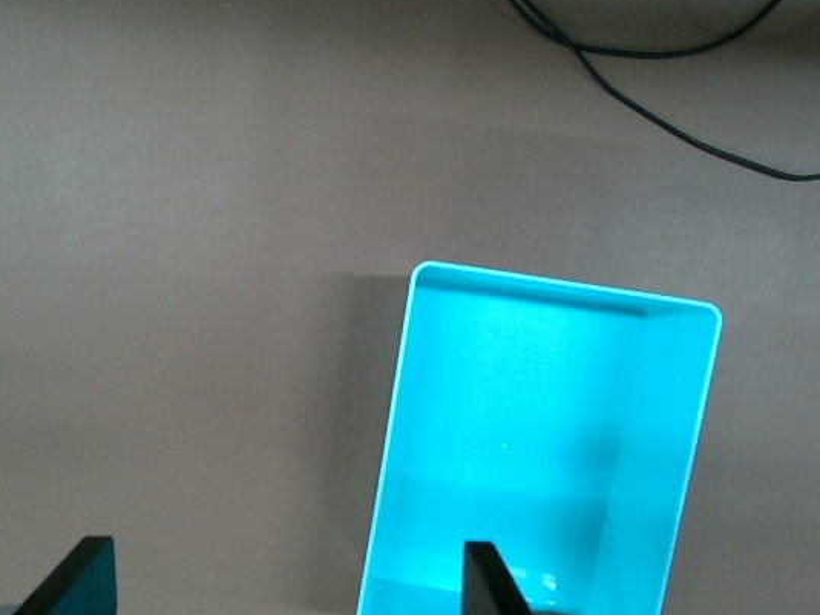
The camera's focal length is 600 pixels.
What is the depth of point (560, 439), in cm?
55.0
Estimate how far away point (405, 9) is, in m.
0.52
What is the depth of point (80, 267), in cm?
55.5
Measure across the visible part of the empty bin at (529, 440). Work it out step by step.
Physical span ≈ 25.0 cm
Edge pixels: (383, 451), (684, 500)
Span in pixels = √((684 − 383)² + (500 − 451)²) = 305 px
